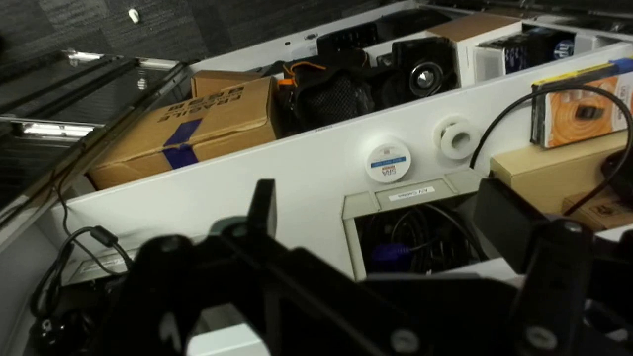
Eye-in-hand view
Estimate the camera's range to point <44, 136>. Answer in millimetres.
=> about 676mm
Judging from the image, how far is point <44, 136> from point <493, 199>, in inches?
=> about 31.1in
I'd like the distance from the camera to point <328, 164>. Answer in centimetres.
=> about 55.8cm
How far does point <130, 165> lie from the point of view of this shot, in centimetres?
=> about 62.1cm
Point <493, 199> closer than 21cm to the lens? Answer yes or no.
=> yes
